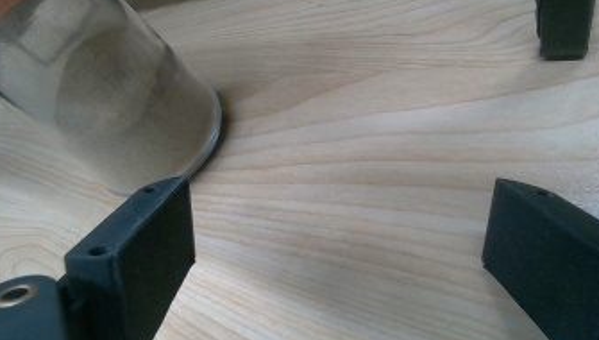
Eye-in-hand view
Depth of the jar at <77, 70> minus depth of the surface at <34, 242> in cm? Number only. -7.2
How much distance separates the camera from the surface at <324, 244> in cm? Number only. 14.7
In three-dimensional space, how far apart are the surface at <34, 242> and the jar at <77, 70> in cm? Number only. 12.9
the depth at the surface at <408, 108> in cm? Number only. 16.8
